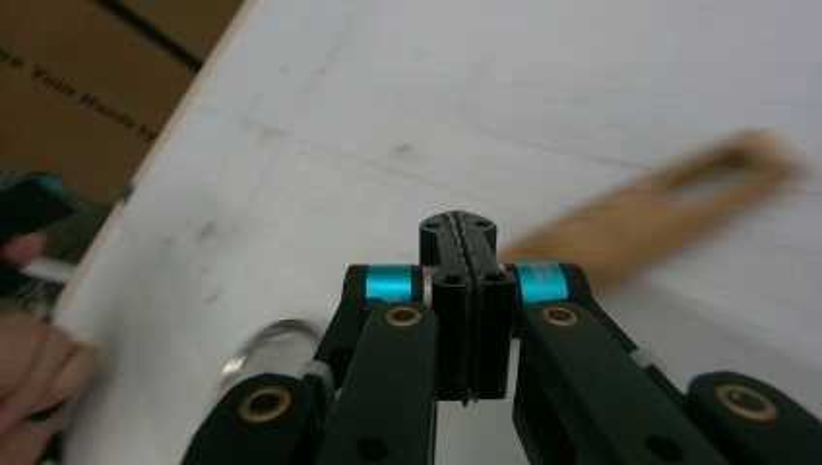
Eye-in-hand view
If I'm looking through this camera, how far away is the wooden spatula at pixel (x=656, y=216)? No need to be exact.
About 117 mm from the camera.
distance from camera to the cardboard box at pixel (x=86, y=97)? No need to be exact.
I'd estimate 1461 mm.
